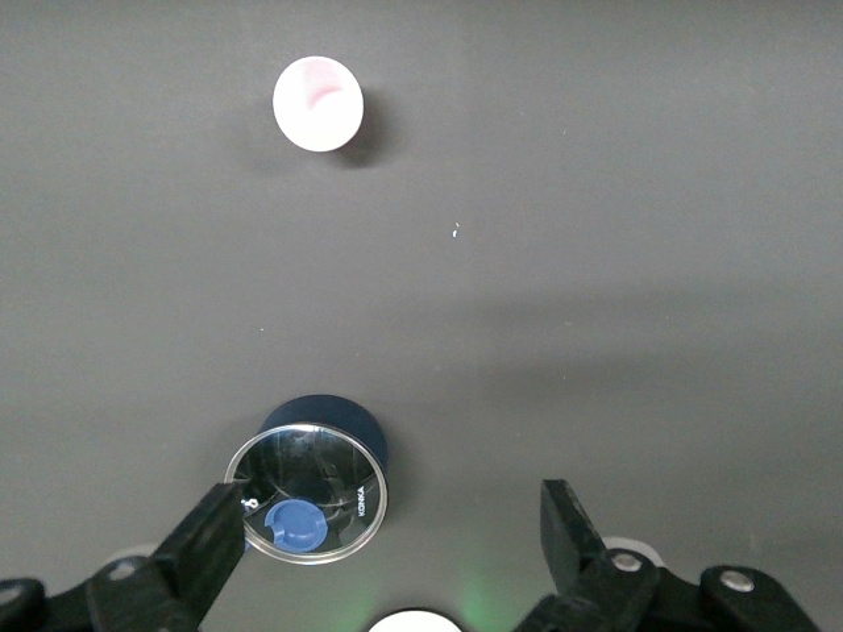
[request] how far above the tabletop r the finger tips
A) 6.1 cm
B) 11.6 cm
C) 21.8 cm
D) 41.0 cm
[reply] D)
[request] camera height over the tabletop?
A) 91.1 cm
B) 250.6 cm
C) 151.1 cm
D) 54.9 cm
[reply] D)
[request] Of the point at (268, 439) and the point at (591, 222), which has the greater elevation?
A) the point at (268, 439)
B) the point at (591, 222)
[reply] A)
